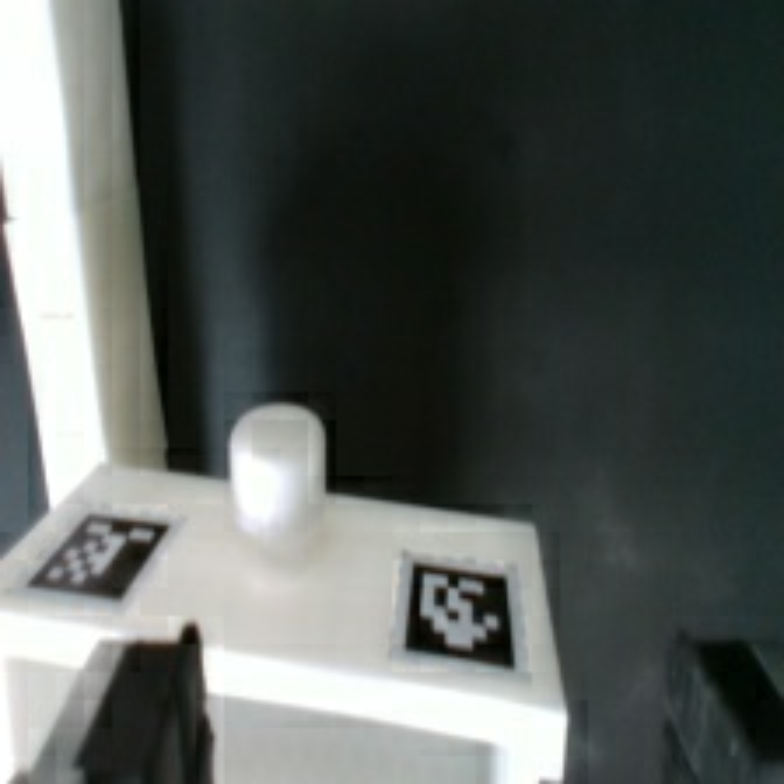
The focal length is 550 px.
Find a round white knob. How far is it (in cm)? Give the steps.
Pixel: (281, 474)
Endpoints: (232, 476), (323, 476)
Span in pixels = 323 - 232 = 91 px
Actual span ≈ 1.7 cm
Distance from the camera = focal length · actual span / span in pixels = 550 · 1.7 / 91 = 10.3 cm
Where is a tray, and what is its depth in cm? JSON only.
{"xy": [316, 589], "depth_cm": 11.2}
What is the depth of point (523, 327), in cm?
16.9
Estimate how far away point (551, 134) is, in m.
0.158
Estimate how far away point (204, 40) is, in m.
0.164
